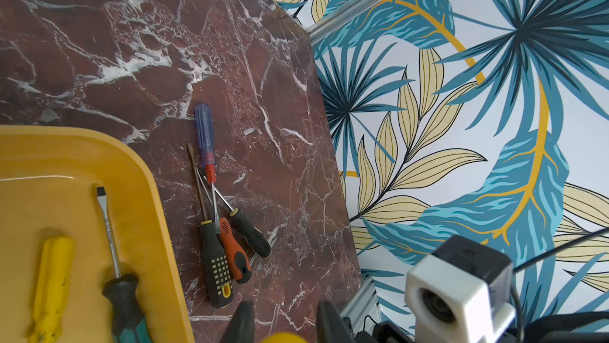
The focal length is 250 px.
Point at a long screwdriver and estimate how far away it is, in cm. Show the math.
Pixel: (259, 244)
Endpoints: (214, 188), (269, 255)
Size in the image = sqrt((269 - 214)^2 + (255 - 188)^2) = 87 px
True size ≈ 12.1 cm
Depth = focal length * true size / size in the image = 250 * 12.1 / 87 = 34.8 cm
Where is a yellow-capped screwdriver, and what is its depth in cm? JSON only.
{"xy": [57, 247], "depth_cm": 18.3}
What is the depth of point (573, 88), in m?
0.495
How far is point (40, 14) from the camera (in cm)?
22.6
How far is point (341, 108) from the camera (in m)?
0.782
